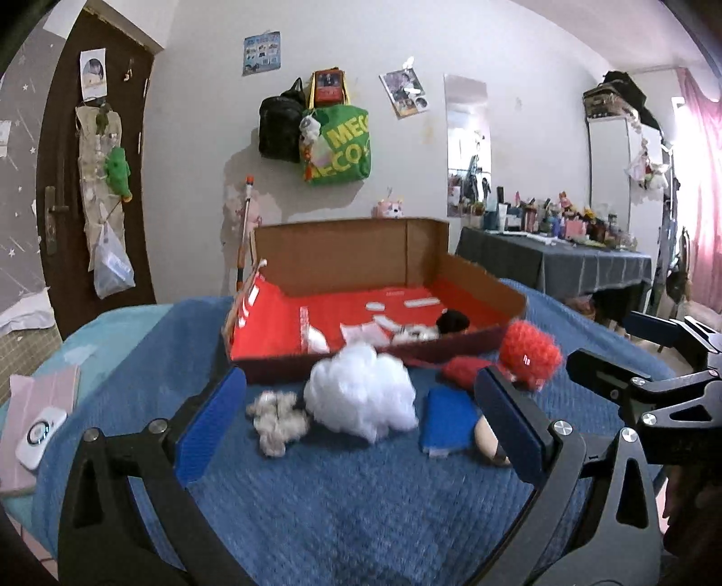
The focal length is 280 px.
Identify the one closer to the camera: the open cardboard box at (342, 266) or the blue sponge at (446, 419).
The blue sponge.
